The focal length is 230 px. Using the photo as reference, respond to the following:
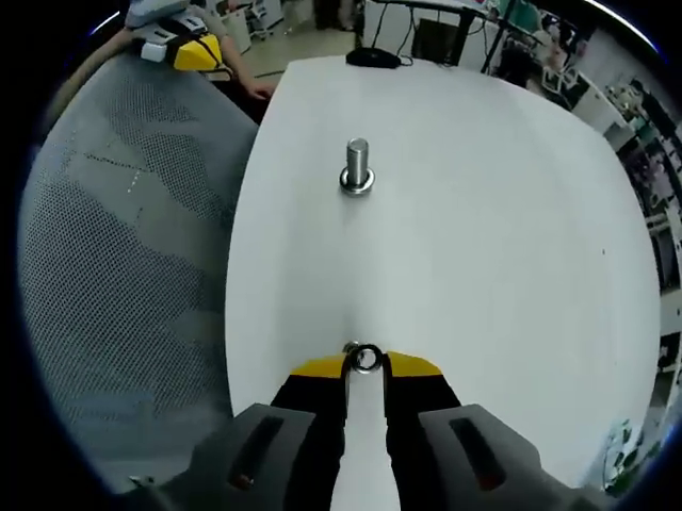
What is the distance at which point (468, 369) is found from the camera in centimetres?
18.6

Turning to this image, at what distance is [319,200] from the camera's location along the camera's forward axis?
0.241m

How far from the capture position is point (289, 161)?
26.0cm

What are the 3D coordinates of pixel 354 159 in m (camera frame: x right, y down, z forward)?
(-0.001, -0.087, 0.192)

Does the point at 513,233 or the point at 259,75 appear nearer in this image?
the point at 513,233

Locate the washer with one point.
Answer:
(364,359)

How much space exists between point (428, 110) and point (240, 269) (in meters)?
0.357

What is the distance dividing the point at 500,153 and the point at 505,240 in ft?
0.502

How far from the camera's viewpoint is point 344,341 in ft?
0.649

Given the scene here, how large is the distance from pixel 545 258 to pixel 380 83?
0.391 meters

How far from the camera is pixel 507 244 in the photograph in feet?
0.742

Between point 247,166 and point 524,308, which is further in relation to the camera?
point 247,166

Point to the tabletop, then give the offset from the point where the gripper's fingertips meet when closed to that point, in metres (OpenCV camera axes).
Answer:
[478, 213], offset (0.136, -0.105, 0.110)

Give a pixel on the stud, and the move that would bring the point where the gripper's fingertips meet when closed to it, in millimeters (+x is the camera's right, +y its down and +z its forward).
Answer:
(356, 167), offset (-11, -138, 75)

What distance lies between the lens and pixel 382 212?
0.237 m

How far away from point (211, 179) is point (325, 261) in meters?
0.187

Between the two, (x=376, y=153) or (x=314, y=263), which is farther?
(x=376, y=153)

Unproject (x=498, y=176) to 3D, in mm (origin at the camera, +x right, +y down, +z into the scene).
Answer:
(200, -111, 257)

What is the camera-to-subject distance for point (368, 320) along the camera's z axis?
8.00 inches

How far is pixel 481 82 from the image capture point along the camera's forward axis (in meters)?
0.351
